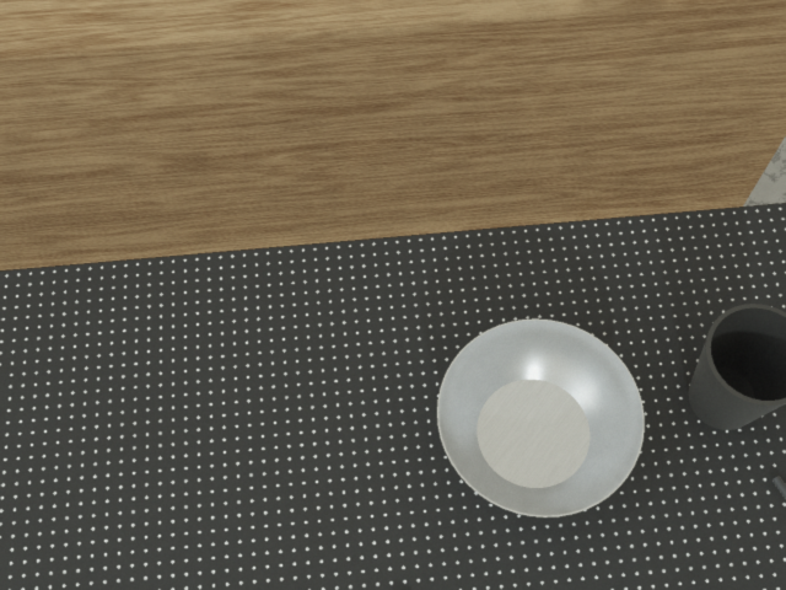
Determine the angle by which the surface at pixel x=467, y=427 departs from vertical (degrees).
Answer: 44°
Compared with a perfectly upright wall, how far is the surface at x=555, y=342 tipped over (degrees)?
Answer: 32°
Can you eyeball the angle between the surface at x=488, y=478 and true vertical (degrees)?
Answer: 42°
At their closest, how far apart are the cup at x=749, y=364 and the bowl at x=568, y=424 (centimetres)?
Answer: 4.2 cm
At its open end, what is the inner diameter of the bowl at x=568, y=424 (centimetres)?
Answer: 13.3 cm
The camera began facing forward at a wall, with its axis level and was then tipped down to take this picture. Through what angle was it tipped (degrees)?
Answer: 65°
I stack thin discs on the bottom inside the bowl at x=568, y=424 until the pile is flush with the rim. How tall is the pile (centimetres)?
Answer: 4.1 cm
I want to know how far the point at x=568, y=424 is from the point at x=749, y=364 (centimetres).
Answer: 13.4 cm
